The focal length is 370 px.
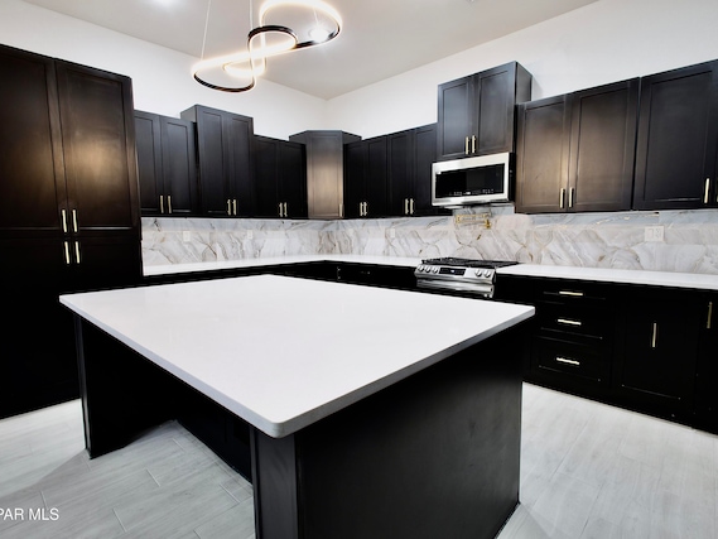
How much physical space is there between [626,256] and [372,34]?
9.80 feet

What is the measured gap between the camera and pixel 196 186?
3.76m

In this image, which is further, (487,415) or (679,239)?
(679,239)

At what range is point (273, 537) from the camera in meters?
0.81

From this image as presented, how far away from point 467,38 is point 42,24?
366 centimetres

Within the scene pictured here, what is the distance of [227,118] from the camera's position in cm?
389

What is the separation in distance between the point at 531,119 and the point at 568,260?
1265 mm

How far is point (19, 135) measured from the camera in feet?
8.35

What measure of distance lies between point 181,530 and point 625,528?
184cm

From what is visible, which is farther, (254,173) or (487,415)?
(254,173)

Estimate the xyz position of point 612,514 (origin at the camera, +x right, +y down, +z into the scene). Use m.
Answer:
(1.10, 1.06, 1.57)

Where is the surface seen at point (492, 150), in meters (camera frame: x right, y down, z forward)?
(1.19, -1.06, 3.26)

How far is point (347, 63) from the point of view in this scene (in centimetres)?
413

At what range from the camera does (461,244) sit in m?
3.96

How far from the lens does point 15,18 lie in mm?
3027

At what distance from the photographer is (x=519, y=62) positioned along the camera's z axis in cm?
345

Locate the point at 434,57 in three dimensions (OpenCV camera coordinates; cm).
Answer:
(82, -229, 398)

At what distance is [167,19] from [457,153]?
9.15 ft

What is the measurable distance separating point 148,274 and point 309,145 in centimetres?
243

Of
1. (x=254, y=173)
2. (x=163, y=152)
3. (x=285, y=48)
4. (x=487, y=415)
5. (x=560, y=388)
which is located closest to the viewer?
(x=487, y=415)

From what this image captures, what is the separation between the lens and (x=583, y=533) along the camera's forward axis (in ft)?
4.87

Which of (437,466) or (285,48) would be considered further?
(285,48)

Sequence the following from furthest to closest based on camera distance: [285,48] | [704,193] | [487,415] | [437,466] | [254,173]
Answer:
1. [254,173]
2. [704,193]
3. [285,48]
4. [487,415]
5. [437,466]
